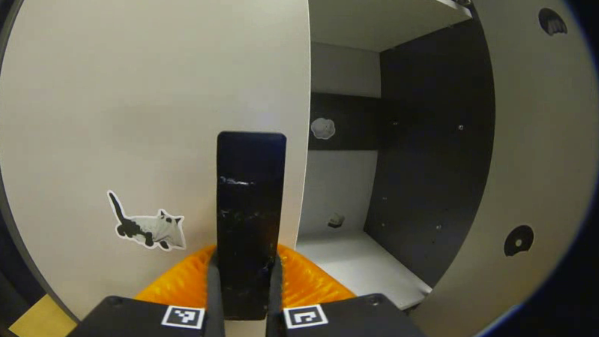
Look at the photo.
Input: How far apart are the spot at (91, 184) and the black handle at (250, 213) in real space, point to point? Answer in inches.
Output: Roughly 4.4 in.
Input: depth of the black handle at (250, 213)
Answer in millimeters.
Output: Roughly 105 mm from the viewpoint.
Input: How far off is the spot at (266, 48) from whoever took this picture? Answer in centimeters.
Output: Roughly 12.0 cm from the viewpoint.
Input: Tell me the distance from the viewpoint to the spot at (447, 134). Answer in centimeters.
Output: The depth is 30.4 cm.
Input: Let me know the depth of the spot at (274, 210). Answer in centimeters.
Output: Close to 10.7 cm.
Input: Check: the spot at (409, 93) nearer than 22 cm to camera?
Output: Nope
